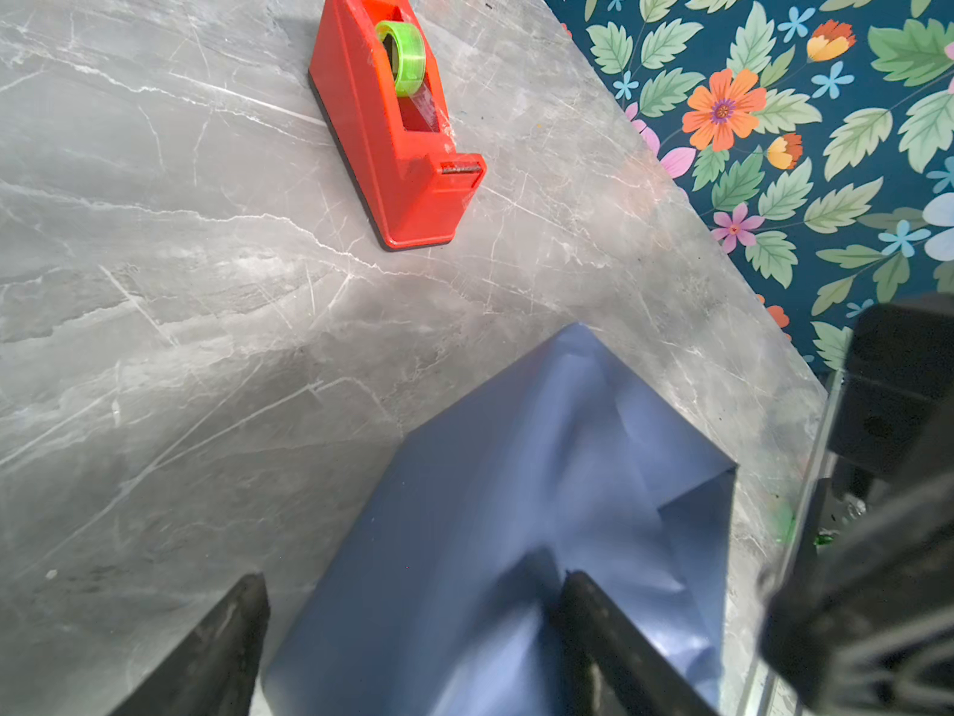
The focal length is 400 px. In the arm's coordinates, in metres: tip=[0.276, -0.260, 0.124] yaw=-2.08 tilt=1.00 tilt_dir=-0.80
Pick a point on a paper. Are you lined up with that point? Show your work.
Paper: at (486, 489)
Where the gripper would land, going straight down: (413, 599)
Gap right in the picture ≈ 0.019 m
Gap up in the picture ≈ 0.023 m
Picture right, in the arm's axes = (cos(yaw), sin(yaw)) = (cos(-2.08), sin(-2.08)) = (-0.487, -0.873)
Picture up, in the arm's axes = (-sin(yaw), cos(yaw)) = (0.873, -0.487)
Move = gap right × picture right + gap up × picture up = 0.019 × (-0.487, -0.873) + 0.023 × (0.873, -0.487) = (0.011, -0.028) m
Target = tip + move = (0.276, -0.260) + (0.011, -0.028) = (0.287, -0.288) m
Distance to move = √(0.011² + (-0.028)²) = 0.030 m
Lined up (within 0.02 m)? 0.030 ≥ 0.02, so no
